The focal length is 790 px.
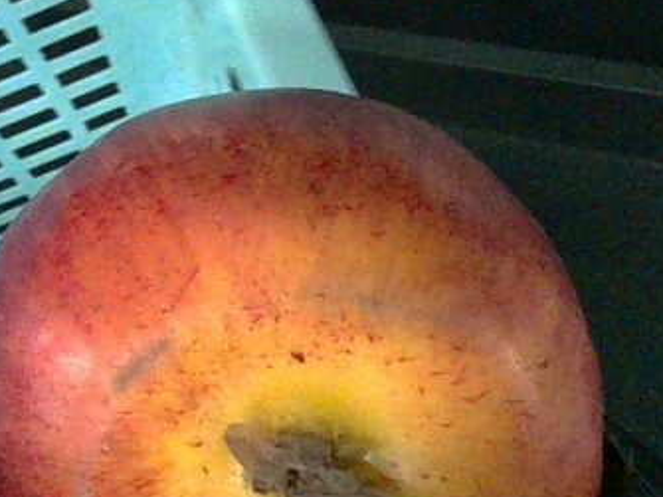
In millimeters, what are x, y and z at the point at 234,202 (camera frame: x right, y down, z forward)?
(-9, -4, 69)

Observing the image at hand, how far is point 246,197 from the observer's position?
0.229ft

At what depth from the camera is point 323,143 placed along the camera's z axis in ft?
0.24

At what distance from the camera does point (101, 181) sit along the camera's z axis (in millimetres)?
72

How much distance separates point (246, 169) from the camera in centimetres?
7.1

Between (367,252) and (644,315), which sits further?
(644,315)

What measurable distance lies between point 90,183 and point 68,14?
0.683 ft

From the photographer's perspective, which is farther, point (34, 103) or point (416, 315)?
point (34, 103)

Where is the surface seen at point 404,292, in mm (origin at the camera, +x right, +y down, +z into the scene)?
(6, 4, 70)

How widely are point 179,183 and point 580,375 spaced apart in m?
0.04

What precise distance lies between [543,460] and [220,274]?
3.4 centimetres

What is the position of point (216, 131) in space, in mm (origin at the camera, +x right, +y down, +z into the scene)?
(-11, -11, 73)

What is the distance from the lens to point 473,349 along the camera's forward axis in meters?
0.07

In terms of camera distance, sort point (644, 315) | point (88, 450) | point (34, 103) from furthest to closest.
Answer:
1. point (644, 315)
2. point (34, 103)
3. point (88, 450)

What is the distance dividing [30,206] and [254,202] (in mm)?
26

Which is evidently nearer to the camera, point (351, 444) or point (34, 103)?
point (351, 444)

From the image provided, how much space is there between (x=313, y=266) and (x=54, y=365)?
25 mm

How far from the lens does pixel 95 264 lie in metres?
0.07

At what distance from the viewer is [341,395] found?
2.73 inches

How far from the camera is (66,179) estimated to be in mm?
75

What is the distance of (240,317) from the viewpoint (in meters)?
0.07

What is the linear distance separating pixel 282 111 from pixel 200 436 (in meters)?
0.03

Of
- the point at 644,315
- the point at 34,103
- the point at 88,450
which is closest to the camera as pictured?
the point at 88,450
